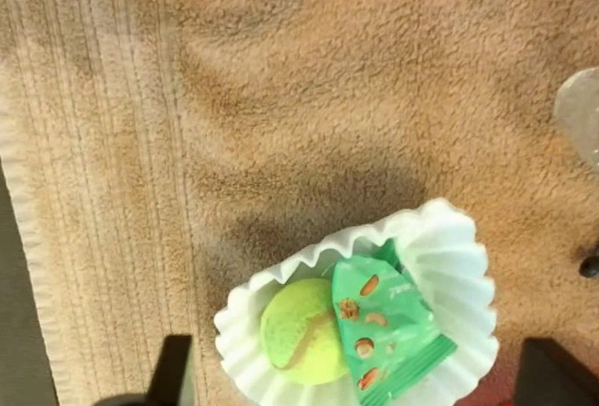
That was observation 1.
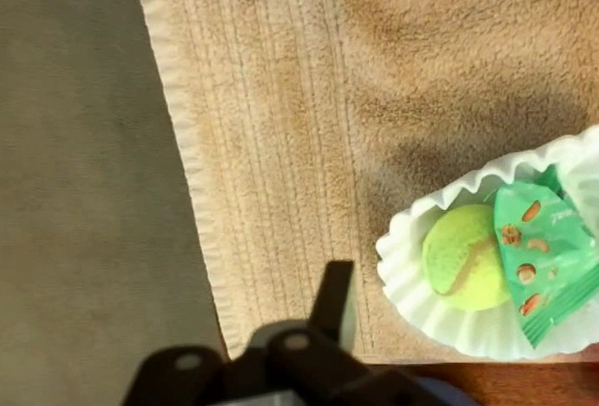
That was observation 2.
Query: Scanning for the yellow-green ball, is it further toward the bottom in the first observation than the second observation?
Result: yes
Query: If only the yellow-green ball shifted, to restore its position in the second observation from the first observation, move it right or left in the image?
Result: right
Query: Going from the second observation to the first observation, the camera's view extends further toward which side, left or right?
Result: right
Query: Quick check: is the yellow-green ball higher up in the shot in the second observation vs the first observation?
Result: yes
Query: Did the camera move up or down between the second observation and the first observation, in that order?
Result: up
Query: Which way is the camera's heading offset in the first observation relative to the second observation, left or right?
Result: right
